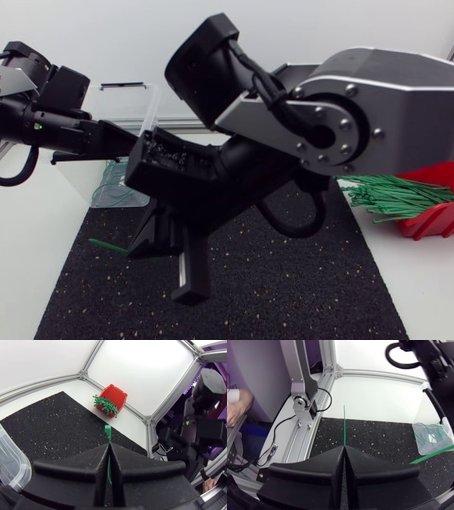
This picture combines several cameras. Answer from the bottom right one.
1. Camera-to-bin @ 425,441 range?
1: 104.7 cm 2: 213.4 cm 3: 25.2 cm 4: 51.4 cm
3
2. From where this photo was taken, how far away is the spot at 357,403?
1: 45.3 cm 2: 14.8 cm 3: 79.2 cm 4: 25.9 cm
1
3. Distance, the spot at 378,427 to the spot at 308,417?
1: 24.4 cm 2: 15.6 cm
1
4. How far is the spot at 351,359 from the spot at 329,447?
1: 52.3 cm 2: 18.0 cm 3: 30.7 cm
1
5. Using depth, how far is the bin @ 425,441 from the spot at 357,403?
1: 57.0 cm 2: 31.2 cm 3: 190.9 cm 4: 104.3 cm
2
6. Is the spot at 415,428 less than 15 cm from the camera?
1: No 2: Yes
1
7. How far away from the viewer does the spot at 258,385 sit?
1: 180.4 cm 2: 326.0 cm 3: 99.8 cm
3
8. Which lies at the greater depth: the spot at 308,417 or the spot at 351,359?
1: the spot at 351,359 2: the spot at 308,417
1
